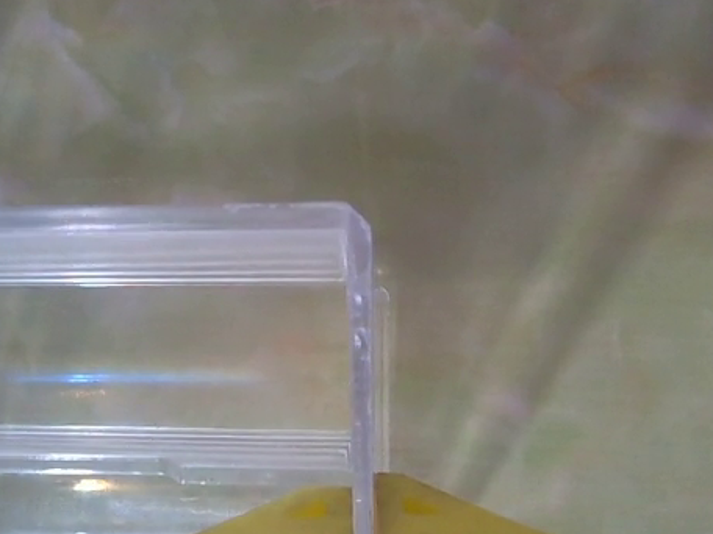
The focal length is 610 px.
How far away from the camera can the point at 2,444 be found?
13.9 centimetres

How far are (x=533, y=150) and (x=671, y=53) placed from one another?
3.3 cm

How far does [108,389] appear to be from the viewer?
0.447 ft

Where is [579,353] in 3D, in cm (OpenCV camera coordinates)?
(4.8, 1.9, 13.2)

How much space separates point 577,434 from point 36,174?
131mm

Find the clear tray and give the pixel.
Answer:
(116,363)

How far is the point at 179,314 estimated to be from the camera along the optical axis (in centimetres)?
13.3

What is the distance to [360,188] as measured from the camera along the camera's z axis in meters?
0.13

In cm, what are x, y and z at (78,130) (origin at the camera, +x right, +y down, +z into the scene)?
(-5.8, -2.9, 12.6)

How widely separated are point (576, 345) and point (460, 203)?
40mm

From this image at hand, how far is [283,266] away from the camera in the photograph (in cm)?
13.0

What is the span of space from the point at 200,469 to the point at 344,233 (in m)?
0.06

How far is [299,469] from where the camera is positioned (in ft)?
0.45

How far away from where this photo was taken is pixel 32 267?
13.2 cm

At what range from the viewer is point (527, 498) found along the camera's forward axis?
13.8 centimetres
